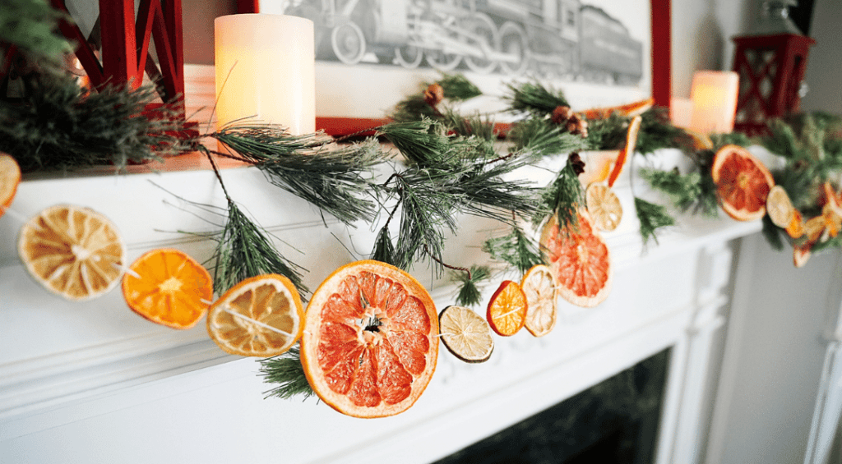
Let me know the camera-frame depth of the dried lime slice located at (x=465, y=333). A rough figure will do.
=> ~44 cm.
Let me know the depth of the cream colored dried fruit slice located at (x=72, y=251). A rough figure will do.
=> ~30 cm.
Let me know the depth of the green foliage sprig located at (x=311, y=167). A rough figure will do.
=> ~37 cm.
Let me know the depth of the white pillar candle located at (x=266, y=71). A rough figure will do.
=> ~40 cm.
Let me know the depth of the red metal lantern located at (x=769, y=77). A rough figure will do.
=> ~94 cm.
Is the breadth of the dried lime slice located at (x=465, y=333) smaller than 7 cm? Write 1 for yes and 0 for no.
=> 1
